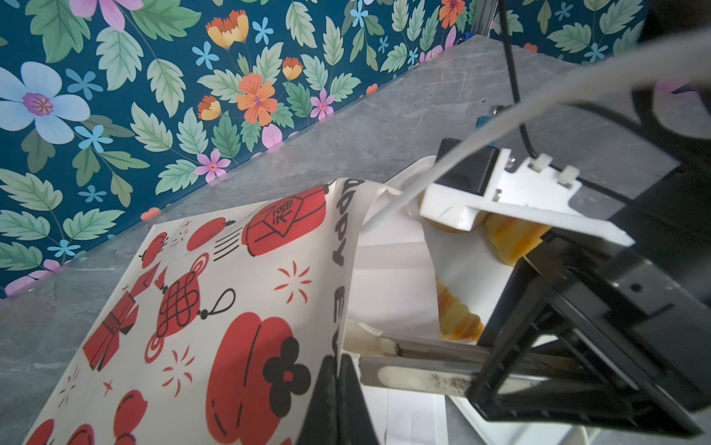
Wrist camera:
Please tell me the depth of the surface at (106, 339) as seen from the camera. 0.188 m
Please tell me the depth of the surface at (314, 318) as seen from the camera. 0.116 m
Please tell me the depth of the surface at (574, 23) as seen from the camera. 0.553 m
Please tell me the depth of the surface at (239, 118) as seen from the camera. 0.433 m
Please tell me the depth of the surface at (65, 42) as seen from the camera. 0.269 m
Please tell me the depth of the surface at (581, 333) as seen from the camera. 0.108 m
